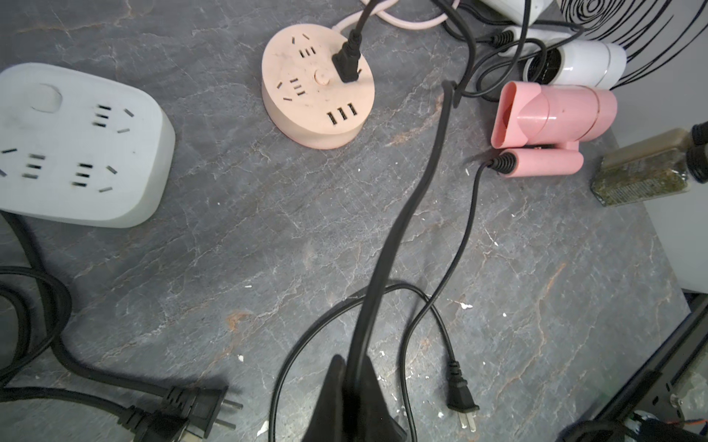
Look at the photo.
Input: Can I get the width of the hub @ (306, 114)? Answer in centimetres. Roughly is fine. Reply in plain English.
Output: The physical width of the hub @ (306, 114) comes out to 11 cm.
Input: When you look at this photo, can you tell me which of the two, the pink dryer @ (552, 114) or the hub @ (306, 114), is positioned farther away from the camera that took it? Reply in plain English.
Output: Comparing how far the pink dryer @ (552, 114) and the hub @ (306, 114) are from the camera, the farther is the pink dryer.
